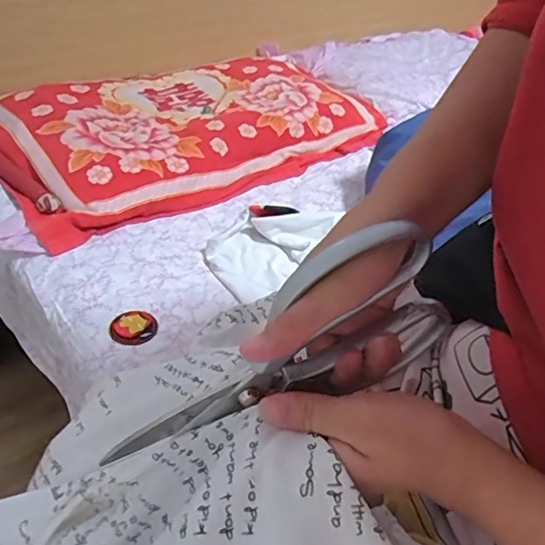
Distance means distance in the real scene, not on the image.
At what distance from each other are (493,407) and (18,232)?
57.1cm

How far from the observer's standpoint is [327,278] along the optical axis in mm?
251

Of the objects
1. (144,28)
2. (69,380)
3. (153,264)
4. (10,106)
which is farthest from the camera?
(144,28)

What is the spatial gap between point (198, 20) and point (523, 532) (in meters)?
1.134

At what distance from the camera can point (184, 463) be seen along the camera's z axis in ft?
0.950

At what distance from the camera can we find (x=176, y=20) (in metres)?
1.084

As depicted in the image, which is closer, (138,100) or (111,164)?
(111,164)

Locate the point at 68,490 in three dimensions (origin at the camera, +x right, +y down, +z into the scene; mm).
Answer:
(-123, 131, 317)

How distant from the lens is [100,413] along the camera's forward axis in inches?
14.67

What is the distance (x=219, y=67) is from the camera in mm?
1114

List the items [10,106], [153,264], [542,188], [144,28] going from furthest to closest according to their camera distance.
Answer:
[144,28]
[10,106]
[153,264]
[542,188]

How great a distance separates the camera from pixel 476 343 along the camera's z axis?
1.147ft

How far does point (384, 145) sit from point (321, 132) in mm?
201

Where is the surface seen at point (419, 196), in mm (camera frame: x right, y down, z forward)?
(76, -39, 274)

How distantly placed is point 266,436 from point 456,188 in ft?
0.546

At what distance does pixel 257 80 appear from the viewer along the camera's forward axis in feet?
3.489

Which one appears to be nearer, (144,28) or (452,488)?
(452,488)

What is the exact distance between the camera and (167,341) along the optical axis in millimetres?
536

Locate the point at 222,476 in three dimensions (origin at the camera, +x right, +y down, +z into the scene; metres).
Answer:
(-0.025, 0.102, 0.262)

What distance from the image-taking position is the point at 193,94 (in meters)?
1.007

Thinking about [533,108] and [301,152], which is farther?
[301,152]

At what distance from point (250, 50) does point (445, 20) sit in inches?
33.47

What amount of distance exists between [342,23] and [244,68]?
52.8 centimetres
